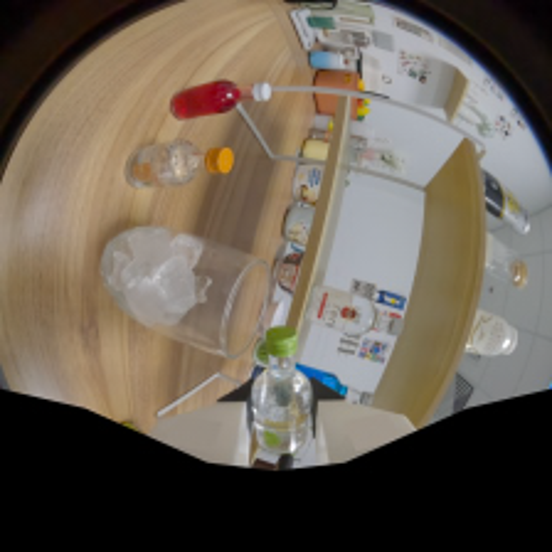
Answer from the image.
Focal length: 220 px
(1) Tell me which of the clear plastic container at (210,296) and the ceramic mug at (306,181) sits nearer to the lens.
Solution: clear plastic container
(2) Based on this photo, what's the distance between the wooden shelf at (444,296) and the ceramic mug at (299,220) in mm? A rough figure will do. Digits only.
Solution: 437
